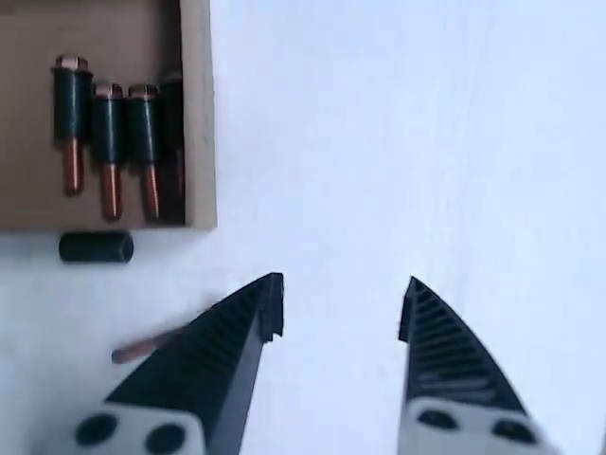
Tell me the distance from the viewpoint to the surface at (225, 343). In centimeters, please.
Approx. 10.2 centimeters

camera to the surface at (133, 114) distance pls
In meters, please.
Approx. 0.228 meters

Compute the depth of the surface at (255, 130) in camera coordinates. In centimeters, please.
Approx. 24.8 centimeters

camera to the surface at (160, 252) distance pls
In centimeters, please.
Approx. 24.8 centimeters

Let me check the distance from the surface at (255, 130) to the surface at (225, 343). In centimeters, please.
Approx. 16.9 centimeters

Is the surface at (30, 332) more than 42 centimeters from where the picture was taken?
Nope

